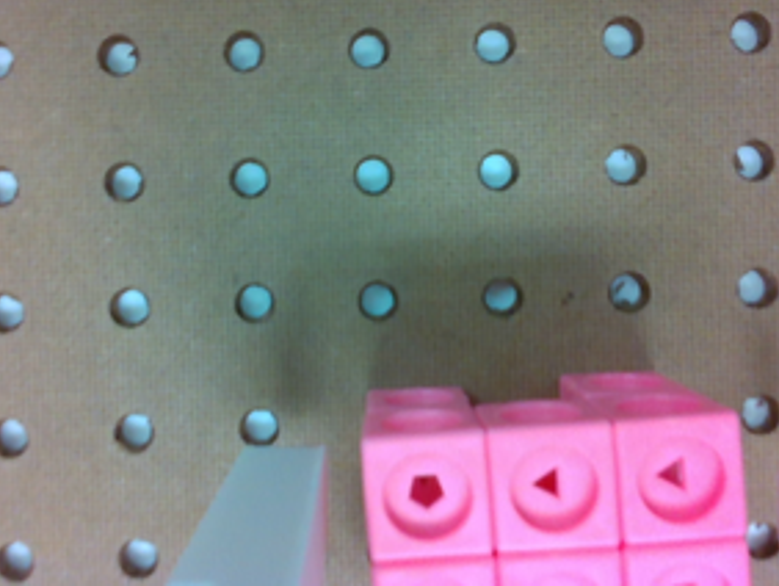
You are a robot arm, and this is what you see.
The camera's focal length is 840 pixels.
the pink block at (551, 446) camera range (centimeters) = 13
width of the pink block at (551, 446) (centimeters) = 2
